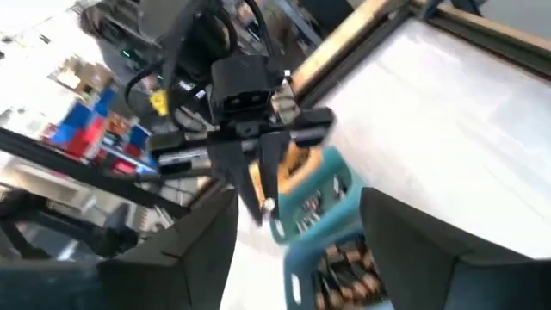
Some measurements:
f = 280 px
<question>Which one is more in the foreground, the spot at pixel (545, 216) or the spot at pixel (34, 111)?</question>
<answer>Going with the spot at pixel (545, 216).</answer>
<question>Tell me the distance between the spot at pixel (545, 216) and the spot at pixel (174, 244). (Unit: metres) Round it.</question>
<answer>They're about 0.3m apart.</answer>
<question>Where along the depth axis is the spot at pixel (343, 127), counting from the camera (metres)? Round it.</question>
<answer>The camera is 0.5m from the spot at pixel (343, 127).</answer>
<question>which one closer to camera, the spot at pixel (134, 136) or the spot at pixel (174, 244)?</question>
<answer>The spot at pixel (174, 244), by the look of it.</answer>
